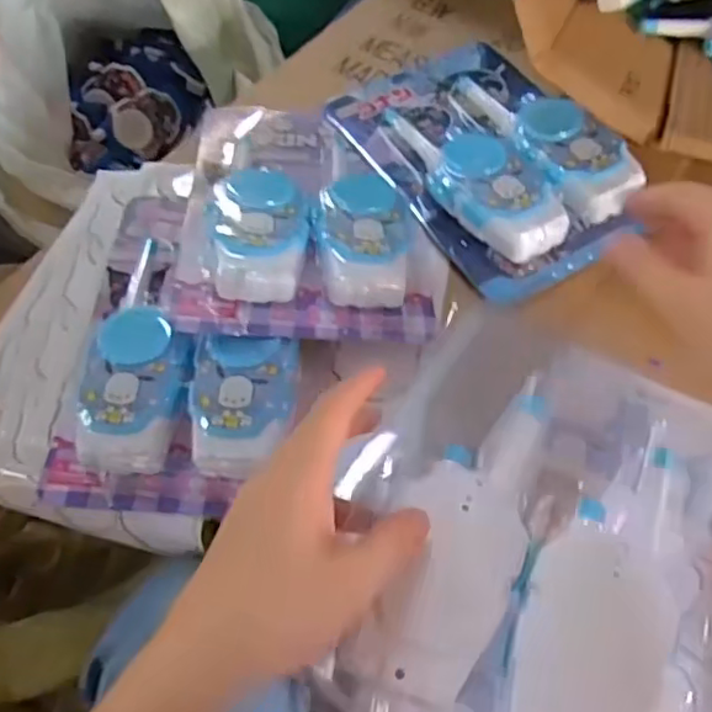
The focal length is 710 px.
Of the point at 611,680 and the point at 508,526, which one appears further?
the point at 508,526

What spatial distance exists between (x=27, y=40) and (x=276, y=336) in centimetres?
51.1

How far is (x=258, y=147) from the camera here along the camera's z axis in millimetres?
557

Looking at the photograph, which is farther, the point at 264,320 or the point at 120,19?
the point at 120,19

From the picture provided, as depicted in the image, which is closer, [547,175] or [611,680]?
[611,680]

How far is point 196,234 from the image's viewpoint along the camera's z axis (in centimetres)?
48.1

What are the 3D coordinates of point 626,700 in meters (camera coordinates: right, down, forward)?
(0.110, 0.140, 0.290)

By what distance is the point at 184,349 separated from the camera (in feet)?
1.468

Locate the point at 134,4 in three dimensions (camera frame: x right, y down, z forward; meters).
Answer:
(-0.307, -0.488, 0.993)

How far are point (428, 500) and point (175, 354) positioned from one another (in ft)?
0.642

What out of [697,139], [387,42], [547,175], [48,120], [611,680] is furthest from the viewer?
[48,120]

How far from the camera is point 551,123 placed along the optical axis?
534 millimetres

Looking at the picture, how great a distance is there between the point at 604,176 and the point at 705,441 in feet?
0.652

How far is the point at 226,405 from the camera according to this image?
1.390 feet

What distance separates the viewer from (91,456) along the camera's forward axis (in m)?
0.417

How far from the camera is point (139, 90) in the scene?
0.842 metres

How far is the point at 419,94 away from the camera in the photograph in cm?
60.5

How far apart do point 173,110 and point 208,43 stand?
13.3cm

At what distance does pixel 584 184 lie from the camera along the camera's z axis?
0.504 m

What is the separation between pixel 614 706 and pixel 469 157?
1.197 feet

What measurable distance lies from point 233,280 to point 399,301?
4.12 inches

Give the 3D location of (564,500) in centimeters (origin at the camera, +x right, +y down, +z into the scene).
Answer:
(12.0, 8.3, 41.0)

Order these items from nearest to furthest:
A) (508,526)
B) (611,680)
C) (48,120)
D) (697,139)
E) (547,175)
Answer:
(611,680)
(508,526)
(547,175)
(697,139)
(48,120)
